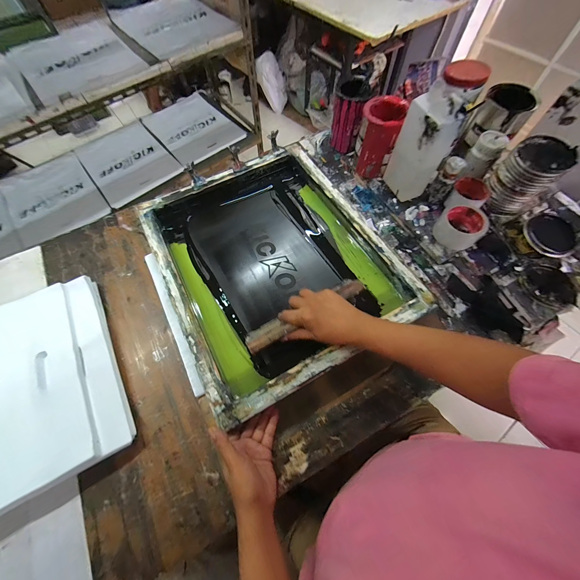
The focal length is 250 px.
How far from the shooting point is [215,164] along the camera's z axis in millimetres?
1283

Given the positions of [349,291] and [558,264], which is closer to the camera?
[349,291]

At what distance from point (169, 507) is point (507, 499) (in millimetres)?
462

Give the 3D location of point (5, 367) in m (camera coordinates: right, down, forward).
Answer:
(-0.518, 0.141, 0.457)

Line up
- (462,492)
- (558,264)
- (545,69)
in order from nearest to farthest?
(462,492)
(558,264)
(545,69)

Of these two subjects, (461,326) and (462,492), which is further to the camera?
(461,326)

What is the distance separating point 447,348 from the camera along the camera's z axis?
35.5 cm

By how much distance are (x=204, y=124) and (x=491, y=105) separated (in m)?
1.341

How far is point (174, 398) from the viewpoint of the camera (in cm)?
47.6

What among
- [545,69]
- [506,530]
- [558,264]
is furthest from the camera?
[545,69]

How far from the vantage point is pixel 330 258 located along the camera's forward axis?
1.930 feet

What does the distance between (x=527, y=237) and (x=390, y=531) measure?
61.5cm

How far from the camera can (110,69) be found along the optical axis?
931 millimetres

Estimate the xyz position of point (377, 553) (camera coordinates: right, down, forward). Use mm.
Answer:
(83, 253, 241)

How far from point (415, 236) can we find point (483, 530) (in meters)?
0.532

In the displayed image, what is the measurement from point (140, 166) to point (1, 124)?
511 mm

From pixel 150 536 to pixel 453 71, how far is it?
3.644 feet

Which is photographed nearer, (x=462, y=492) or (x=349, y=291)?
(x=462, y=492)

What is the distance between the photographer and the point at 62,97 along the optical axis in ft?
2.714

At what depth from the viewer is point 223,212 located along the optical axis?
0.692 metres

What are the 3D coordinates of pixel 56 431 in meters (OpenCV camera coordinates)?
(-0.381, 0.231, 0.410)

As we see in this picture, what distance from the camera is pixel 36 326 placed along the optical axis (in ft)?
1.626

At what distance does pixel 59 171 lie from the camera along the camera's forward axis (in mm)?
1259
